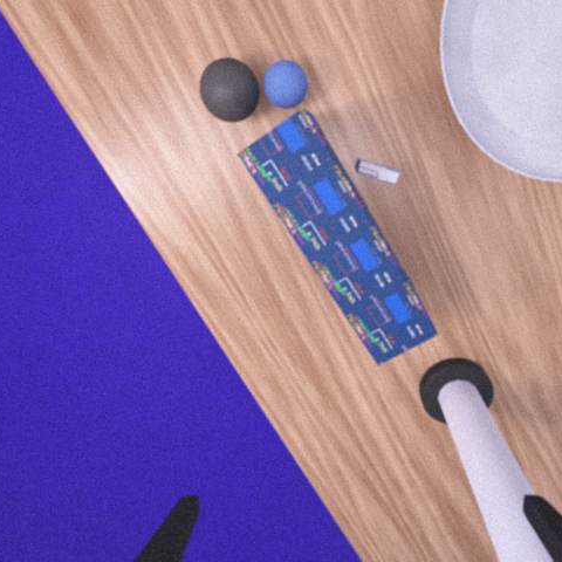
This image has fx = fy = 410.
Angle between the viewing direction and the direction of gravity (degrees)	21
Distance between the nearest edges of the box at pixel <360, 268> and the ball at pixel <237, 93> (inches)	1.2
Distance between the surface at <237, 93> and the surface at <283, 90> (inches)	1.7
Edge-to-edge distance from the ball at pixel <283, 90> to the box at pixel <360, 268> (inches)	0.5
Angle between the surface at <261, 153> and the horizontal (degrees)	0
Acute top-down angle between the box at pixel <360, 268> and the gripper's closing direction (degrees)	58
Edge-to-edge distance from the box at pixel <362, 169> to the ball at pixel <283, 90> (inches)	3.1
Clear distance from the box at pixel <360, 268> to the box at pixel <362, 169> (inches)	0.4
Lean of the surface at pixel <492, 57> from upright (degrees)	90
